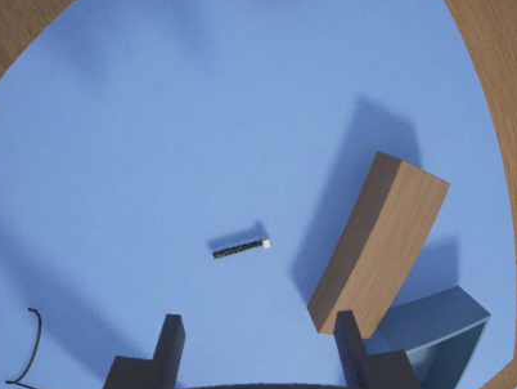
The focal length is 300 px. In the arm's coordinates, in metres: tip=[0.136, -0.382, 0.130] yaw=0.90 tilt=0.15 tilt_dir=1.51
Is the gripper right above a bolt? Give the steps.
Bolt: pixel (242, 247)
Where the gripper would land: (240, 231)
Offset right in the image ≈ 0.001 m
Offset up in the image ≈ -0.009 m
Image right, in the arm's axes = (cos(yaw), sin(yaw)) = (cos(0.90), sin(0.90)) = (0.622, 0.783)
Image up, in the arm's axes = (-sin(yaw), cos(yaw)) = (-0.783, 0.622)
Move = offset right * image right + offset up * image up = 0.001 * (0.622, 0.783) + (-0.009) * (-0.783, 0.622) = (0.008, -0.005) m
New position = tip + move = (0.136, -0.382) + (0.008, -0.005) = (0.144, -0.387) m
Distance to move = sqrt(0.008^2 + (-0.005)^2) = 0.009 m
Lined up (within 0.02 m)? 0.009 < 0.02, so yes
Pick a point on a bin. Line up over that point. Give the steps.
Bin: pixel (427, 330)
Where the gripper would land: (240, 231)
Offset right in the image ≈ 0.147 m
Offset up in the image ≈ -0.089 m
Image right, in the arm's axes = (cos(yaw), sin(yaw)) = (cos(0.90), sin(0.90)) = (0.622, 0.783)
Image up, in the arm's axes = (-sin(yaw), cos(yaw)) = (-0.783, 0.622)
Move = offset right * image right + offset up * image up = 0.147 * (0.622, 0.783) + (-0.089) * (-0.783, 0.622) = (0.161, 0.060) m
New position = tip + move = (0.136, -0.382) + (0.161, 0.060) = (0.297, -0.322) m
Distance to move = sqrt(0.161^2 + 0.060^2) = 0.172 m
Lined up before moving (within 0.02 m)? 0.172 >= 0.02, so no
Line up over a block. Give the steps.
Block: pixel (378, 244)
Where the gripper would land: (240, 231)
Offset right in the image ≈ 0.085 m
Offset up in the image ≈ -0.003 m
Image right, in the arm's axes = (cos(yaw), sin(yaw)) = (cos(0.90), sin(0.90)) = (0.622, 0.783)
Image up, in the arm's axes = (-sin(yaw), cos(yaw)) = (-0.783, 0.622)
Move = offset right * image right + offset up * image up = 0.085 * (0.622, 0.783) + (-0.003) * (-0.783, 0.622) = (0.055, 0.065) m
New position = tip + move = (0.136, -0.382) + (0.055, 0.065) = (0.191, -0.317) m
Distance to move = sqrt(0.055^2 + 0.065^2) = 0.085 m
Lined up before moving (within 0.02 m)? 0.085 >= 0.02, so no
